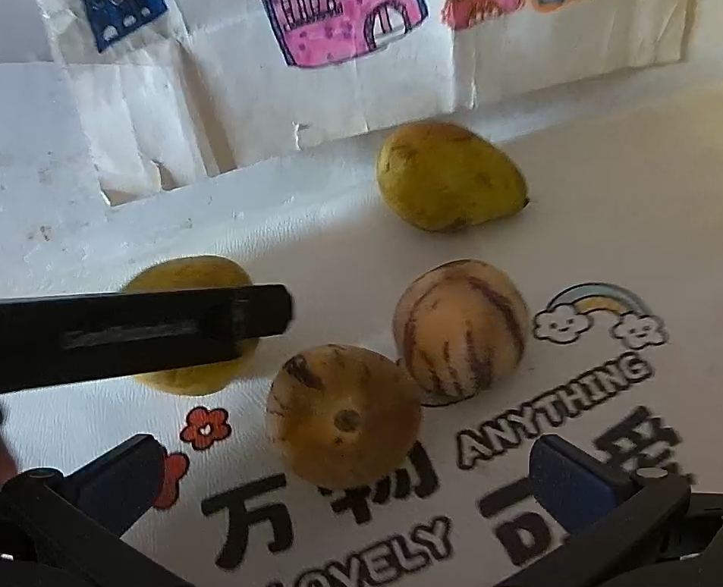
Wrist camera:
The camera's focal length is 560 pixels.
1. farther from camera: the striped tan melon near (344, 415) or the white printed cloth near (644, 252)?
white printed cloth
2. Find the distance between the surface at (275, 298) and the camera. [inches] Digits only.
7.5
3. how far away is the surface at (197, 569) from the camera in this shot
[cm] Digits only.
17.8
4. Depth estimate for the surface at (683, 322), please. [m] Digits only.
0.217
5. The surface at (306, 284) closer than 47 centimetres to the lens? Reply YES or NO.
YES.
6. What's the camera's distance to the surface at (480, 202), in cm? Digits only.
25.3
